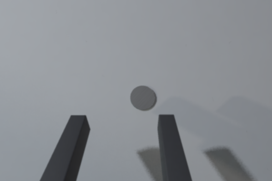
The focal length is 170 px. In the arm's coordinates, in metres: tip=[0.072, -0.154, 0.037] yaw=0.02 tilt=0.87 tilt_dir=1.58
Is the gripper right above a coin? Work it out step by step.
Coin: pixel (142, 98)
Going straight down, the gripper lands at: (126, 124)
Error right in the image ≈ 0.013 m
Error up in the image ≈ 0.024 m
Image right, in the arm's axes = (cos(yaw), sin(yaw)) = (cos(0.02), sin(0.02)) = (1.000, 0.020)
Image up, in the arm's axes = (-sin(yaw), cos(yaw)) = (-0.020, 1.000)
Move = error right × image right + error up × image up = 0.013 × (1.000, 0.020) + 0.024 × (-0.020, 1.000) = (0.013, 0.024) m
Goal = tip + move = (0.072, -0.154) + (0.013, 0.024) = (0.085, -0.130) m
Distance to move = √(0.013² + 0.024²) = 0.027 m
Lined up (within 0.02 m)? 0.027 ≥ 0.02, so no
